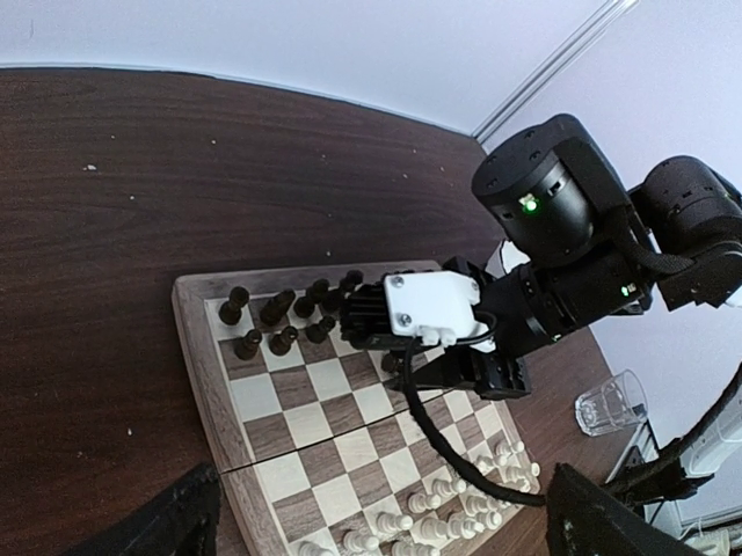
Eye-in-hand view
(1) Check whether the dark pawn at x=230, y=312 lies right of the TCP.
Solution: nope
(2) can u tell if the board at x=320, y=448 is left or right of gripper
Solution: left
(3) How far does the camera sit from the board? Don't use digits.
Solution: twenty-six centimetres
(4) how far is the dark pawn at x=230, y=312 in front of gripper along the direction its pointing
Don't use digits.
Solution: seventeen centimetres
